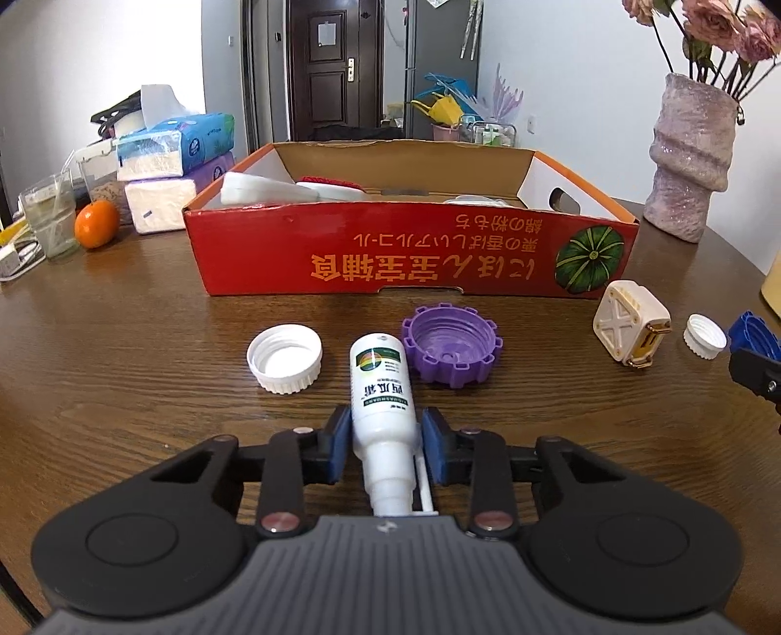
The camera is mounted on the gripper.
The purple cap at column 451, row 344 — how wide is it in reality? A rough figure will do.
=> 5 cm
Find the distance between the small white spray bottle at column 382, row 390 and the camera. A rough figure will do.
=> 15 cm
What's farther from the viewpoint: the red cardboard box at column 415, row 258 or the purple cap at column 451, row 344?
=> The red cardboard box
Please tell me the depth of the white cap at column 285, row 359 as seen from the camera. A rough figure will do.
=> 19 cm
